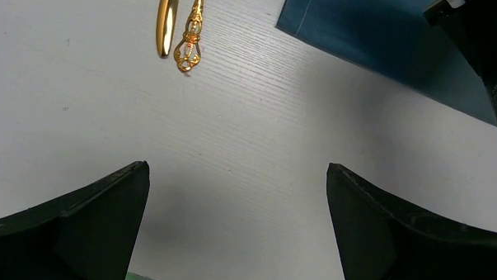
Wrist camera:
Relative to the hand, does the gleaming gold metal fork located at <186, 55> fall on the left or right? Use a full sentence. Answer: With respect to the fingers, the gleaming gold metal fork located at <186, 55> is located on the left.
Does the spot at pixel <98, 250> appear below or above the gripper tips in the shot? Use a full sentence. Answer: In the shot, the spot at pixel <98, 250> is below the gripper tips.
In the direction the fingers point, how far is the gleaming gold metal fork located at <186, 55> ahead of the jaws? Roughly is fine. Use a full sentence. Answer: In the pointing direction, the distance still to close between the jaws and the gleaming gold metal fork located at <186, 55> is 18 cm.
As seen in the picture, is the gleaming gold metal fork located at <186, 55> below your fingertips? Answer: No.
